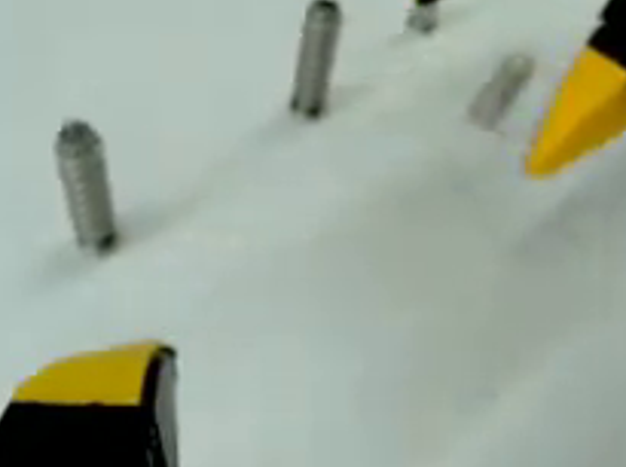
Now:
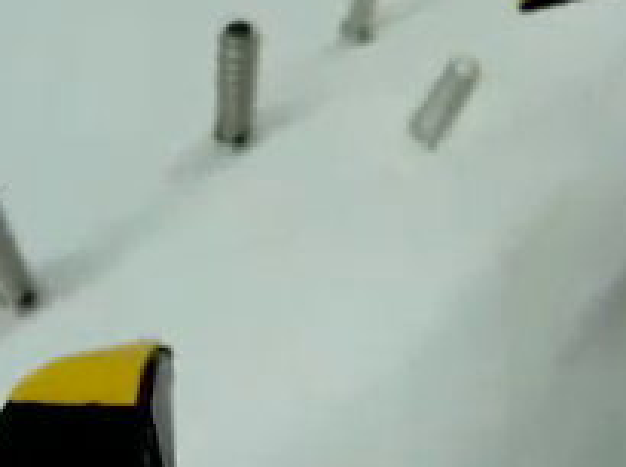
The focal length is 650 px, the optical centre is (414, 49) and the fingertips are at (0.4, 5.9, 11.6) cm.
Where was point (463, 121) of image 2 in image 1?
[514, 112]
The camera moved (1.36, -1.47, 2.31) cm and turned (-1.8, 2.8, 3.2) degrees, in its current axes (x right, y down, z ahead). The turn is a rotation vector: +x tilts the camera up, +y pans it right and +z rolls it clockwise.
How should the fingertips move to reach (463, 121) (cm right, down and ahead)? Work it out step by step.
In image 1: (514, 112)
Lens distortion: small
With the camera's turn undone = (514, 112) rotated by (1.8, -2.8, -3.2) degrees = (484, 86)
Shift in y = 86 - 121 = -35 px
Pixels from centre = 86 - 49 = 37 px
Depth = (focal length · move down - pixels from centre · move ahead) / shift = (650 · (-1.47) - 37 · 2.31) / (-35) = (-955.5 - 85.47) / (-35) = -1040.97 / (-35) = 29.7 cm
Right of the camera = (x - centre x) · depth / focal length = (463 - 414) · 29.7 / 650 = 2.2 cm
Down from the camera = (y - centre y) · depth / focal length = (121 - 49) · 29.7 / 650 = 3.3 cm
From the fingertips = (right, down, depth) - fingertips = (2.2, 3.3, 29.7) - (0.4, 5.9, 11.6) = (1.8, -2.6, 18.1) cm
Would the fingertips close on that exact spot? no
